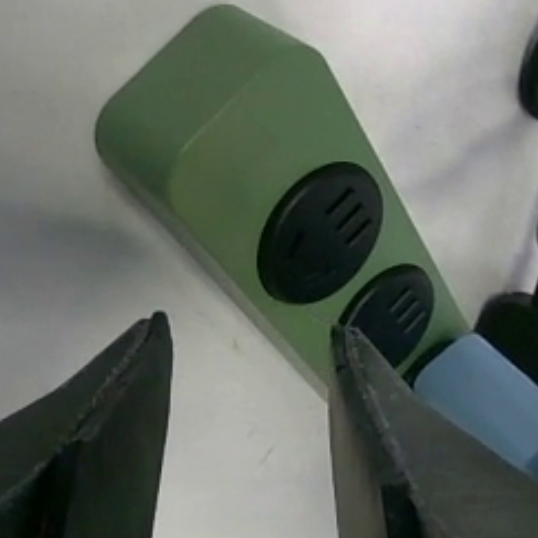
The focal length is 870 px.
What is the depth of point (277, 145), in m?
0.180
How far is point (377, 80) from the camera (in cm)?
23.5
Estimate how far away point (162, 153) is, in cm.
16.9
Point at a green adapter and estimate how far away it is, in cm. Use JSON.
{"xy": [233, 133], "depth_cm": 17.2}
